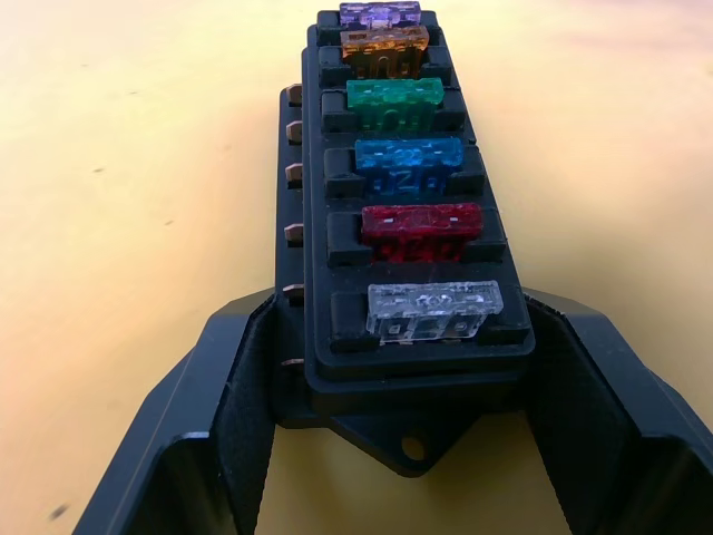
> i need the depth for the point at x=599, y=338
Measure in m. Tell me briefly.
0.068 m.
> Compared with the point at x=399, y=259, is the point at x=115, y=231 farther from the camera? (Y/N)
Y
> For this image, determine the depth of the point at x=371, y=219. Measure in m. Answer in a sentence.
The depth is 0.081 m.
